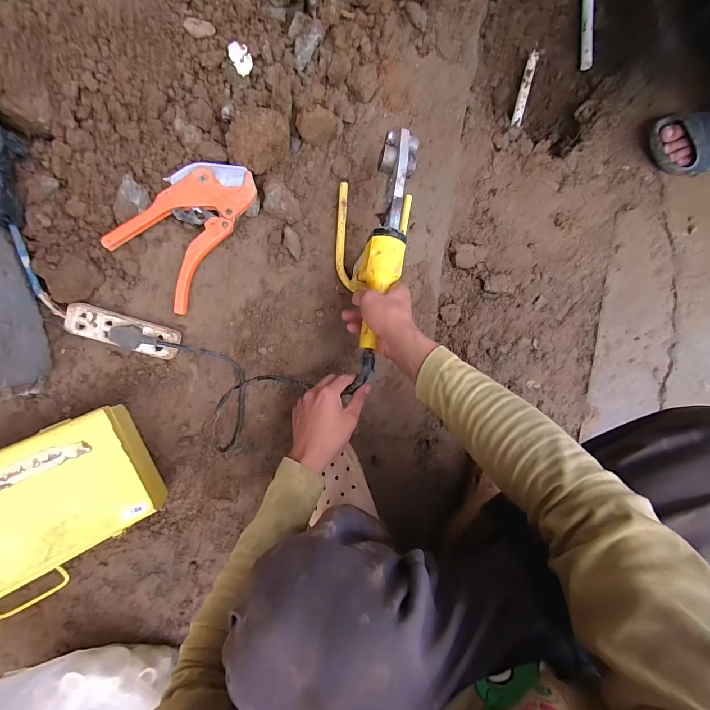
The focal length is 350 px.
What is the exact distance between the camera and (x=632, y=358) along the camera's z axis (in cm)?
63.9

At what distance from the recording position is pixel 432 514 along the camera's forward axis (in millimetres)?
619

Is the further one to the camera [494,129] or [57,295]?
[494,129]

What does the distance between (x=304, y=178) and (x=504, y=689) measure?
636 mm

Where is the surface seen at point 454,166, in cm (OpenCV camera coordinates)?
(17.1, -32.2, 60.5)

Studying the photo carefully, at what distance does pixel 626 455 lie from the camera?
33.4cm

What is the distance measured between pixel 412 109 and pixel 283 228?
0.980 feet

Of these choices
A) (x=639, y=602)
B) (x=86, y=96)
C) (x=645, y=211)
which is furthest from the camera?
(x=645, y=211)

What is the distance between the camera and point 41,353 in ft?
1.621

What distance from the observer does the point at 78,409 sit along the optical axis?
525mm

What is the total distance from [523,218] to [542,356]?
0.823ft

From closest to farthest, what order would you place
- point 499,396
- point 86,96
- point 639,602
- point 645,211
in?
1. point 639,602
2. point 499,396
3. point 86,96
4. point 645,211

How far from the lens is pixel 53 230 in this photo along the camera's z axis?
1.573 ft

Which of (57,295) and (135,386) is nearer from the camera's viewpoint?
(57,295)

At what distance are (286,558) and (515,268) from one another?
23.21 inches

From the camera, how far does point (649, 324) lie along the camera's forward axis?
63.8 cm

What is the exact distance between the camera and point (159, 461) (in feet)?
1.803

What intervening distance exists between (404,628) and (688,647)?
147 millimetres

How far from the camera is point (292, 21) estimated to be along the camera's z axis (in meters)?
0.513

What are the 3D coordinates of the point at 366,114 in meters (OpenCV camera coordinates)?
(0.019, -0.394, 0.579)

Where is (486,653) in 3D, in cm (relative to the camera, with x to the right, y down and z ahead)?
(9.7, 22.0, 26.1)

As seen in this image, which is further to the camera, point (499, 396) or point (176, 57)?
point (176, 57)

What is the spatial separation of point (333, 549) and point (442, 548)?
1.487 feet
